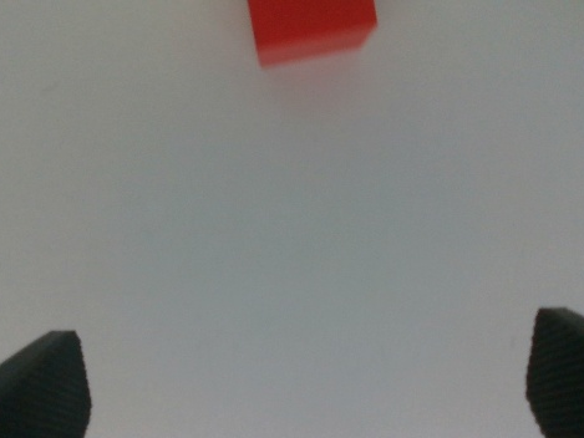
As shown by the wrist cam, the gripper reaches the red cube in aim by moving up.
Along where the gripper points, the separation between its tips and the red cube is 5.5 inches.
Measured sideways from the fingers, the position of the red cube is 0.3 inches right.
